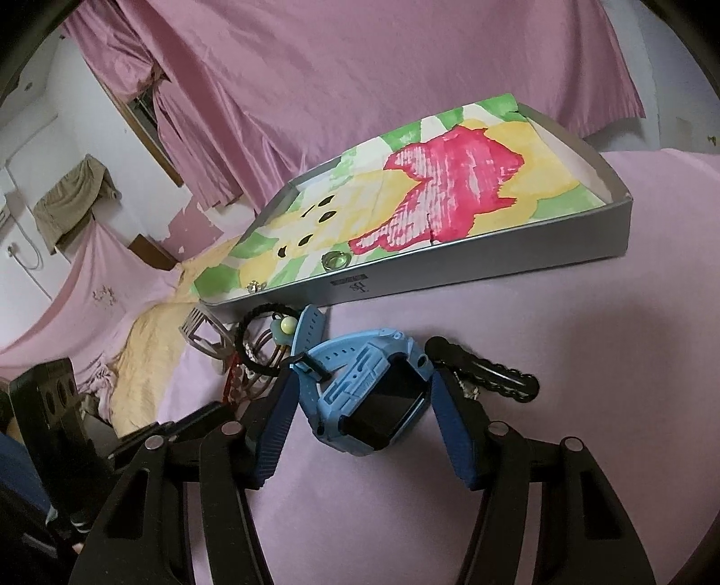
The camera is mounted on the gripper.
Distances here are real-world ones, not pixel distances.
How far is it from the spot at pixel [148, 417] over to the spot at pixel [153, 138]? Answer: 157.8 centimeters
Depth to the spot at pixel [153, 138], please. Answer: 111.6 centimeters
Say whether the spot at pixel [414, 455] is located less than 5.1 centimeters from the camera that shot this. Answer: No
Please tell me the depth of the spot at pixel [364, 418] as seen from the camera. Answer: 9.6 centimeters
Depth estimate for the spot at pixel [326, 354], please. Answer: 13.9 centimeters
